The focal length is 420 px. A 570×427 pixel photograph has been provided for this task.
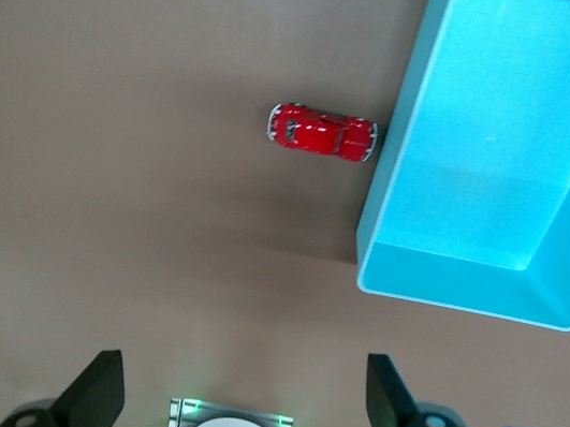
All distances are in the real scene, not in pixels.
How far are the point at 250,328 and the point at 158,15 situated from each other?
40.4 cm

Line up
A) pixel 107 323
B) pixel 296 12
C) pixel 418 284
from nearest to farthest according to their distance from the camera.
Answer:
pixel 296 12
pixel 418 284
pixel 107 323

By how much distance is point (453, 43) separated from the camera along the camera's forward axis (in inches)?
16.57

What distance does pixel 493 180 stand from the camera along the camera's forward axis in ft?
1.572

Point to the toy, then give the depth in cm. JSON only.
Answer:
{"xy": [322, 132], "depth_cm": 42.2}

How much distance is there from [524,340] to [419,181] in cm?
28.4

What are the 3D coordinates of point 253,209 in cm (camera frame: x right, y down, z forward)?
(-3.8, -0.5, 50.2)

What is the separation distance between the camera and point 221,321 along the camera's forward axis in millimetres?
573

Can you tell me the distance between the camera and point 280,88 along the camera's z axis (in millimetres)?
444

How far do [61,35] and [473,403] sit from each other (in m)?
0.725

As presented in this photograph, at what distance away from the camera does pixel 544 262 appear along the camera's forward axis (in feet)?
1.615

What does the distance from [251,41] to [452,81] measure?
213 mm

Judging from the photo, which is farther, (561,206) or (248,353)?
(248,353)

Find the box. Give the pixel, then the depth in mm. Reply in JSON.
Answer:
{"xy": [564, 245], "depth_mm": 469}

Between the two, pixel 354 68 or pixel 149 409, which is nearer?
pixel 354 68

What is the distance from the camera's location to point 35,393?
2.130 ft

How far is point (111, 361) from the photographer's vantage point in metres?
0.138

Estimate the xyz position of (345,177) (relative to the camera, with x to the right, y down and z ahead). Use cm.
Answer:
(6.9, -4.2, 48.3)

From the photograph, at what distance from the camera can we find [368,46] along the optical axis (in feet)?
1.388
